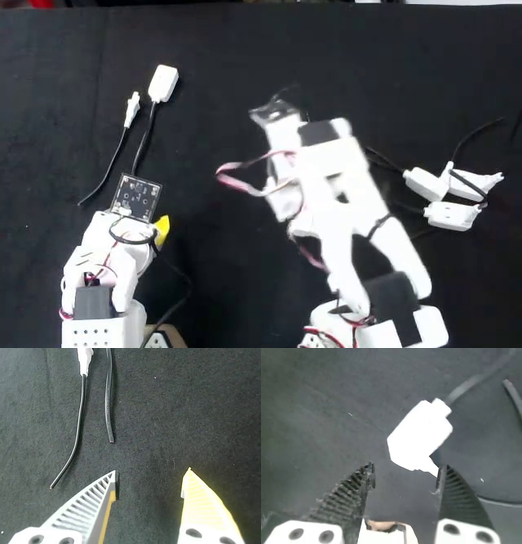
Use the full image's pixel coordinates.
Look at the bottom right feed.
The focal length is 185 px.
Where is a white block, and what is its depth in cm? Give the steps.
Pixel: (418, 436)
Edge pixels: (397, 425), (444, 441)
Span in the image = sqrt((444 - 397)^2 + (441 - 425)^2) = 50 px
Real span ≈ 4.4 cm
Depth = focal length * real span / span in the image = 185 * 4.4 / 50 = 16.3 cm
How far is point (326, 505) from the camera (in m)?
0.089
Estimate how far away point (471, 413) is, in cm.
14.9
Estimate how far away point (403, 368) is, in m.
0.134
